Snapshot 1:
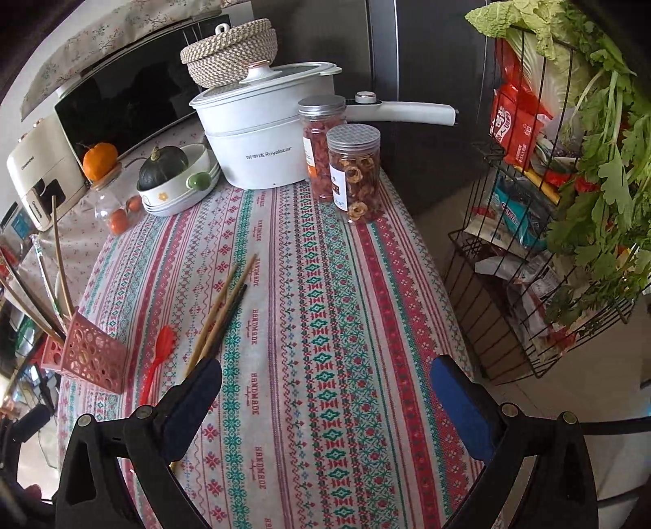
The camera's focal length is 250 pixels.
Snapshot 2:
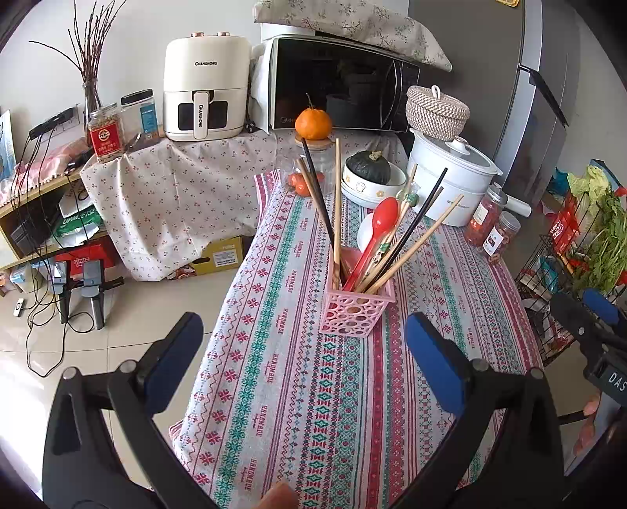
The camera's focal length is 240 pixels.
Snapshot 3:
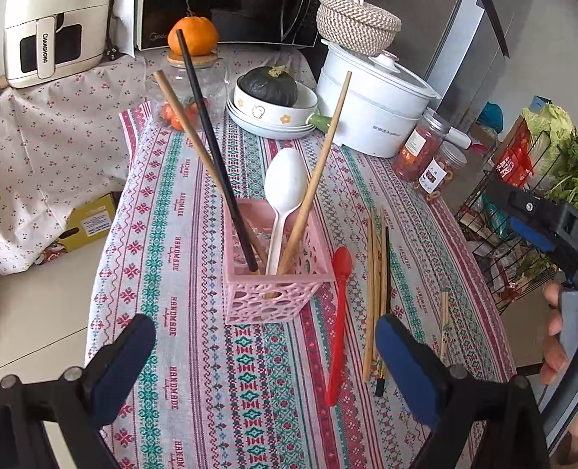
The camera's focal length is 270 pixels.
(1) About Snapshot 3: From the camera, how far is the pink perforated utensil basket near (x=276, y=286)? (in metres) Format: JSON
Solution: {"answer_m": 0.188}
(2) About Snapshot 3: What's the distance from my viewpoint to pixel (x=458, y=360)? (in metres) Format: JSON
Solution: {"answer_m": 0.276}
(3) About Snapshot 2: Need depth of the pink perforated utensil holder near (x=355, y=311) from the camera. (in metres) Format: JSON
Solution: {"answer_m": 0.269}
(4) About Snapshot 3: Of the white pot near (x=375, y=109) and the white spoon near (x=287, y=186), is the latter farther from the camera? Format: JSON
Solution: {"answer": false}
